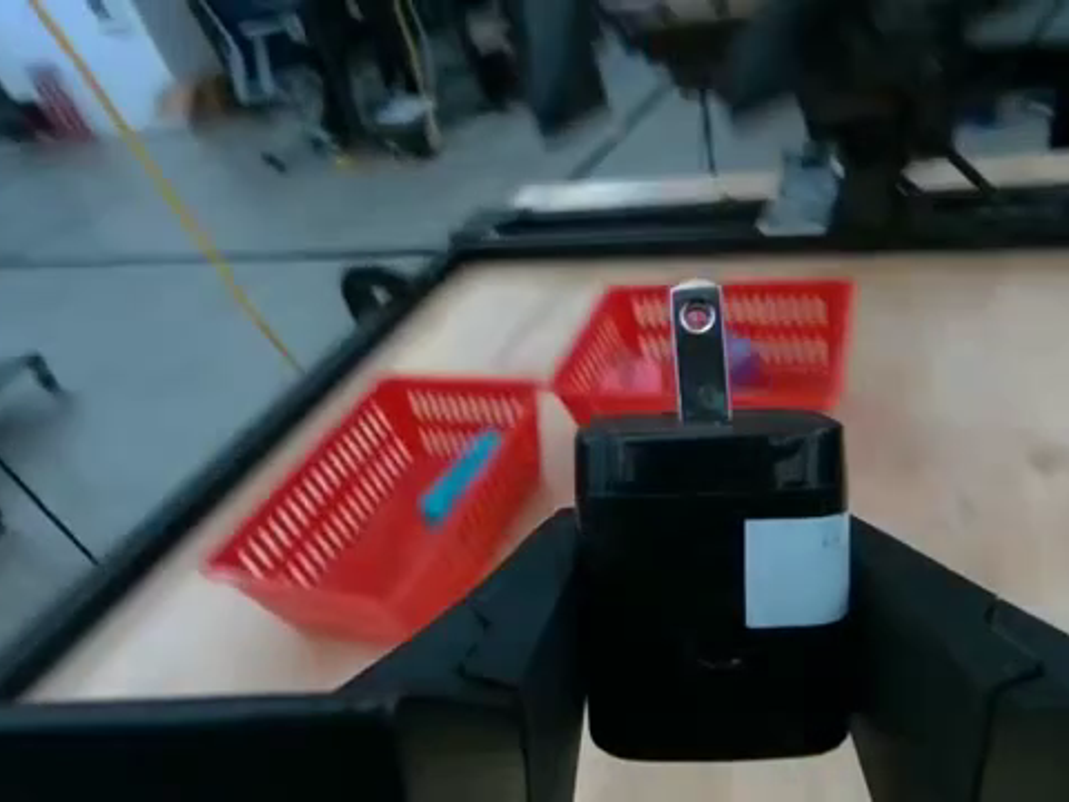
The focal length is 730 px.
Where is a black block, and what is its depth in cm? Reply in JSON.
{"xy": [713, 566], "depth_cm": 8.2}
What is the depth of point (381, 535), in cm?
39.5
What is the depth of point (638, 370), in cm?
45.5
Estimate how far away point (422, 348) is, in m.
0.56
